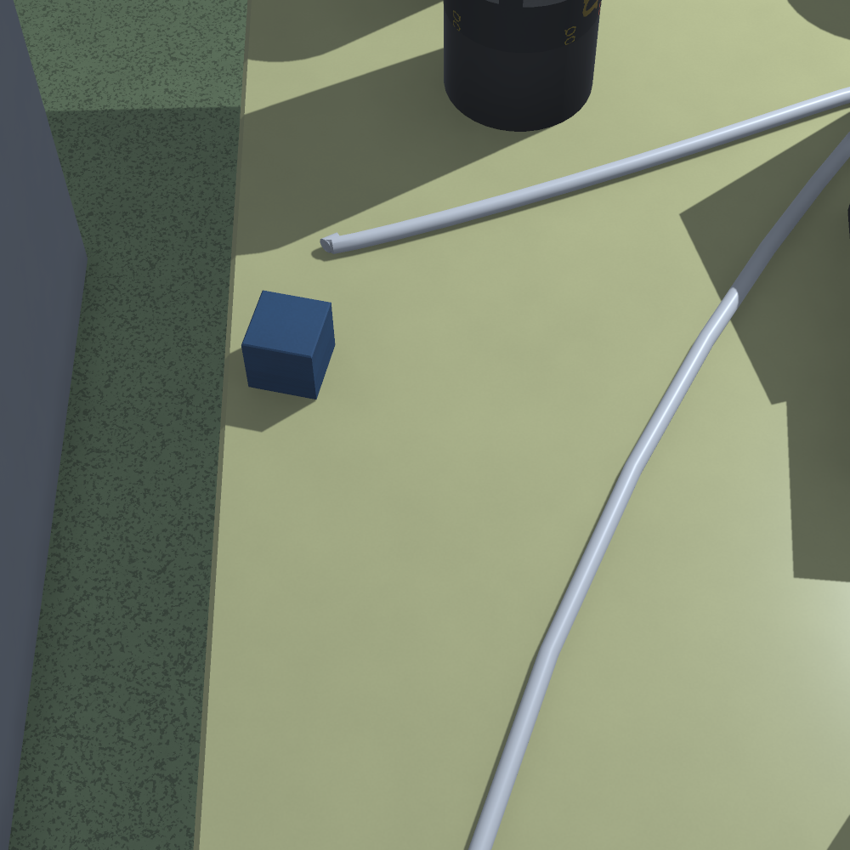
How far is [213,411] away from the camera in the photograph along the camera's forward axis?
1.445 meters

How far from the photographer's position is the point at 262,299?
524mm

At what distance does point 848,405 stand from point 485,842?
201mm

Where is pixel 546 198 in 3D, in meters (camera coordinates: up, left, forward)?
(0.085, -0.046, 0.580)

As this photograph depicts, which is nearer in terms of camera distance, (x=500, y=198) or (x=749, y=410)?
(x=749, y=410)

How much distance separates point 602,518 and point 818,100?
0.702 ft

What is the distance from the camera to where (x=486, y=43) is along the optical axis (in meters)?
0.571

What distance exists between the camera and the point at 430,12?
2.113 feet

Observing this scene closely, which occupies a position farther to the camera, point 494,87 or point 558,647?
point 494,87

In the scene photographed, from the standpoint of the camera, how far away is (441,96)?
0.615 meters

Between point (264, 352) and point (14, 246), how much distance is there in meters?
0.818

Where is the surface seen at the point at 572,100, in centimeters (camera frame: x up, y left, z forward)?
(12.6, -5.7, 60.0)

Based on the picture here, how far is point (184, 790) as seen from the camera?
4.044 feet

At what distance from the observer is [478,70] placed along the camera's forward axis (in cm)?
58.4

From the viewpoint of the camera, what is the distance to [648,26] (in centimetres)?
63.7

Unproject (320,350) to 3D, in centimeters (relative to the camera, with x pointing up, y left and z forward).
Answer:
(2.5, 3.5, 52.0)

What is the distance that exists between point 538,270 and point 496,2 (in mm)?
97

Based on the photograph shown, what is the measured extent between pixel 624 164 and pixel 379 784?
26.0 cm

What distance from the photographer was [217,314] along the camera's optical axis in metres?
1.513

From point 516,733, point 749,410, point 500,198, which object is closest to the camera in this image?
point 516,733

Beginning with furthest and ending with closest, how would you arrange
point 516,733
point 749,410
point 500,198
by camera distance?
point 500,198 → point 749,410 → point 516,733

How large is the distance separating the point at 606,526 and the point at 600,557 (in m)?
0.011

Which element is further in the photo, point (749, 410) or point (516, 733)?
point (749, 410)
